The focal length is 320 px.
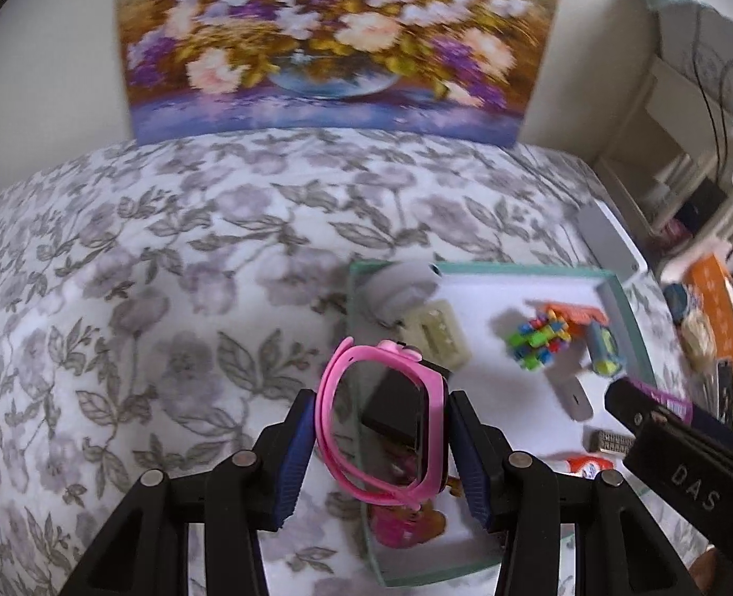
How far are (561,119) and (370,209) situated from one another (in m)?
0.439

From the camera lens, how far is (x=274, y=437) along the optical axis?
84mm

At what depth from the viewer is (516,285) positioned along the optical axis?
28.9 cm

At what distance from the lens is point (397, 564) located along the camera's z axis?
0.162 metres

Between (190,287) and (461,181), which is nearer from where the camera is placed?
(190,287)

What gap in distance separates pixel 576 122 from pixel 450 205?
388 millimetres

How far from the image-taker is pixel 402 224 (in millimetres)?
317

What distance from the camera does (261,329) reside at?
246 mm

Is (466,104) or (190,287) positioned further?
(466,104)

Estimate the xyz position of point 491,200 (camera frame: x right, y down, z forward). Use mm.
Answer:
(146, -115, 347)

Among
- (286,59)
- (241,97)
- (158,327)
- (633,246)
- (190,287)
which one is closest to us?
(158,327)

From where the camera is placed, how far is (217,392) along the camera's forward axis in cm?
21.6

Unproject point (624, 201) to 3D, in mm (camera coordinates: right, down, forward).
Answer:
(478, -187, 441)

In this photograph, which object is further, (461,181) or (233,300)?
(461,181)

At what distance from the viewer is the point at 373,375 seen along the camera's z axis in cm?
23.4

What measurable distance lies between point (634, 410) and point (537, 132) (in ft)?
1.760

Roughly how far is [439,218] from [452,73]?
219mm

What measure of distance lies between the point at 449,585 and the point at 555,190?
482 mm

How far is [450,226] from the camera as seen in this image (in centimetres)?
32.4

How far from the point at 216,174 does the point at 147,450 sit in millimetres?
304

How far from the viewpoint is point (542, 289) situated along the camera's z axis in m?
0.292

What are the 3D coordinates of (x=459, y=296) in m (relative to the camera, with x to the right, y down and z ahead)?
(0.082, -0.002, 0.277)

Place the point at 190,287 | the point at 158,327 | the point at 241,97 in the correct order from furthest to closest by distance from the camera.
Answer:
the point at 241,97 > the point at 190,287 > the point at 158,327
